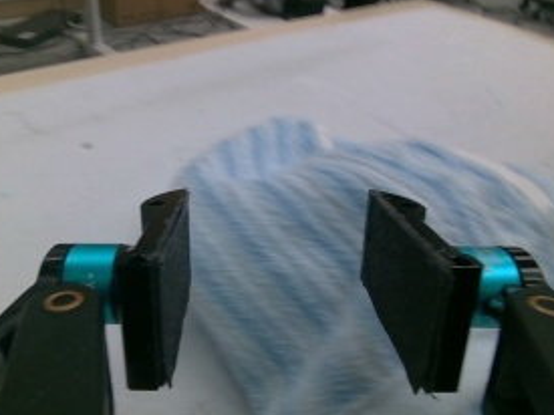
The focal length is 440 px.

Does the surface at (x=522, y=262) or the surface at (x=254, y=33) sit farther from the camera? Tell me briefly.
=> Looks like the surface at (x=254, y=33).
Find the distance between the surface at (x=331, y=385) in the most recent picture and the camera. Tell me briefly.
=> That's 13.9 cm.
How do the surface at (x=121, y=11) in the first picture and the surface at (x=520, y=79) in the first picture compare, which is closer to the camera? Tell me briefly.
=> The surface at (x=520, y=79) in the first picture sits closer.
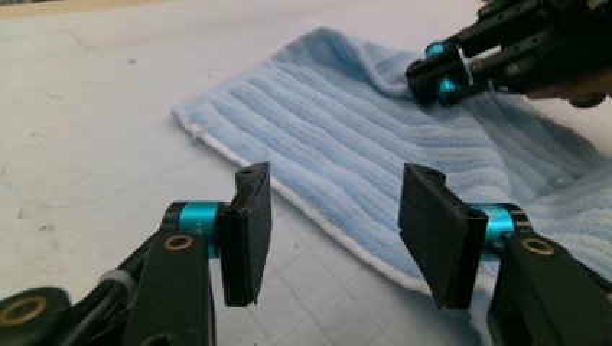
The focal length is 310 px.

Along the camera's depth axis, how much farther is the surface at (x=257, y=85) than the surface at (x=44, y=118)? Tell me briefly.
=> Depth difference is 4.8 cm.
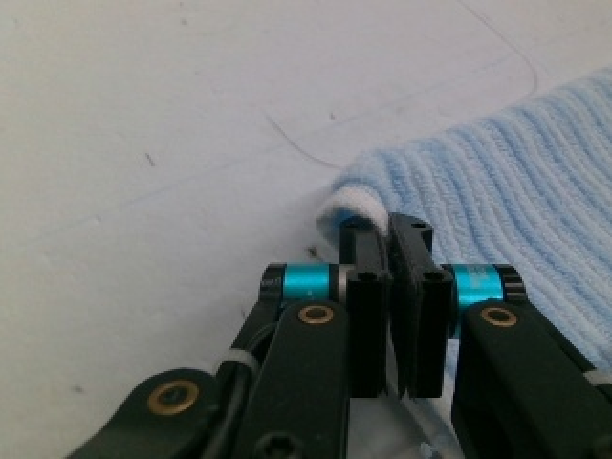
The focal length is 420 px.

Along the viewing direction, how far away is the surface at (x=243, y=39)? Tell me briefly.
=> I'd estimate 17.1 cm.
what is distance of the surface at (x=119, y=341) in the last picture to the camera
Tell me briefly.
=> I'd estimate 10.2 cm.
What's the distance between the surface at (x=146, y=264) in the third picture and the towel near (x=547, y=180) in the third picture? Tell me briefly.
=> Best guess: 14.4 cm.
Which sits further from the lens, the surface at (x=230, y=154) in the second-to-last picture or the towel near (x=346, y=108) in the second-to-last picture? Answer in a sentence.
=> The towel near (x=346, y=108) in the second-to-last picture sits farther back.
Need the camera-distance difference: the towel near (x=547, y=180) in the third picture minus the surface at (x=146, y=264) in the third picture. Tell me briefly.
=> 4.0 cm farther.
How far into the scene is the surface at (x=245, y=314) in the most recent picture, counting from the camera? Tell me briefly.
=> Looks like 11.0 cm.
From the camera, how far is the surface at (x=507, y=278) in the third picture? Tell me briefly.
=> That's 7.9 cm.
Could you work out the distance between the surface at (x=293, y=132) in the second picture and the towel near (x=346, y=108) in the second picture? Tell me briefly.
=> Roughly 4.8 cm.
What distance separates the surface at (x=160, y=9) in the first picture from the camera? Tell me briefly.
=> About 220.7 cm.
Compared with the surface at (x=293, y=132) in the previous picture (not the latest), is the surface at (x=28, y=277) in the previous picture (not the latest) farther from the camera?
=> No
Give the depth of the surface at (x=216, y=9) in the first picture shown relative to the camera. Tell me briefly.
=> Somewhere near 235.5 cm.
